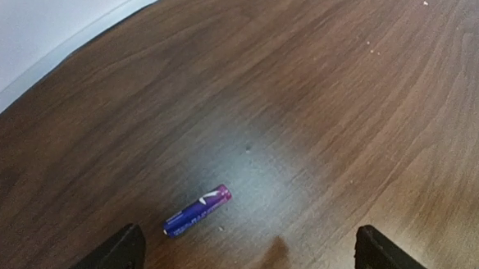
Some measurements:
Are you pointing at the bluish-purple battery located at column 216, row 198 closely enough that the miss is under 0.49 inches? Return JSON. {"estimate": false}
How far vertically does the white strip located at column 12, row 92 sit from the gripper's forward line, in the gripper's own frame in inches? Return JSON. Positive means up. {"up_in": 1.1}
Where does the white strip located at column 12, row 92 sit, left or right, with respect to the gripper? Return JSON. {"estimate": "left"}
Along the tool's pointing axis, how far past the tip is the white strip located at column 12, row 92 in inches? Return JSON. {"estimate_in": 3.2}
